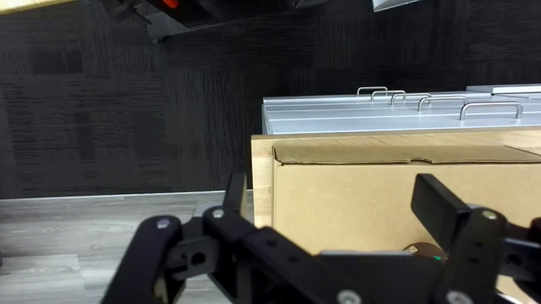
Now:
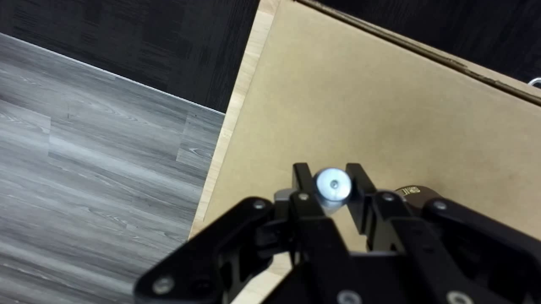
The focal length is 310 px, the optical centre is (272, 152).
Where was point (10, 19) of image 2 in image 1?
[17, 184]
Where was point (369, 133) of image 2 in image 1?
[366, 223]
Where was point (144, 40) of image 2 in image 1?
[138, 156]
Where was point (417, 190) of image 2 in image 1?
[415, 249]
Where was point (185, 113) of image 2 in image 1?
[196, 203]
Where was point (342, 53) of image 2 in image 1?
[327, 183]
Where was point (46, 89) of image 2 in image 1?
[65, 231]
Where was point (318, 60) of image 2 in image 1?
[313, 192]
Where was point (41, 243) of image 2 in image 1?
out of view
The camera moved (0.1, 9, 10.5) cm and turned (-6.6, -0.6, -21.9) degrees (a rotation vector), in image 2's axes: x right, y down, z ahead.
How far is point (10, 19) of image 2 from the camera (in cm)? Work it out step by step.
Match in image 1: (17, 184)
Lens distortion: small
With the camera's turn undone = (17, 184) rotated by (6.6, 0.6, 21.9) degrees = (32, 52)
Disparity in y = 52 - 19 = 33 px
Pixels from centre = 52 - 152 = -100 px
Depth = (focal length * move down - pixels from centre * move ahead) / disparity = (310 * 9 - (-100) * 10.5) / 33 = (2790 - (-1050)) / 33 = 3840 / 33 = 116.4 cm
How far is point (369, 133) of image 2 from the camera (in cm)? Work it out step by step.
Match in image 1: (366, 223)
Lens distortion: small
With the camera's turn undone = (366, 223) rotated by (6.6, 0.6, 21.9) degrees = (341, 217)
Disparity in y = 217 - 133 = 84 px
Pixels from centre = 217 - 152 = 65 px
Depth = (focal length * move down - pixels from centre * move ahead) / disparity = (310 * 9 - 65 * 10.5) / 84 = (2790 - 682.5) / 84 = 2107.5 / 84 = 25.1 cm
